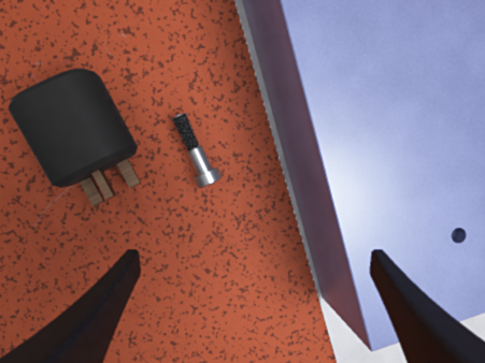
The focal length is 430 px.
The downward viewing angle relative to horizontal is 83°.
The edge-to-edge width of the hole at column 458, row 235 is 0.007 m.
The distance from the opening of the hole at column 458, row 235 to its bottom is 0.008 m.
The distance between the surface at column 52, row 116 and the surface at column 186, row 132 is 0.070 m.
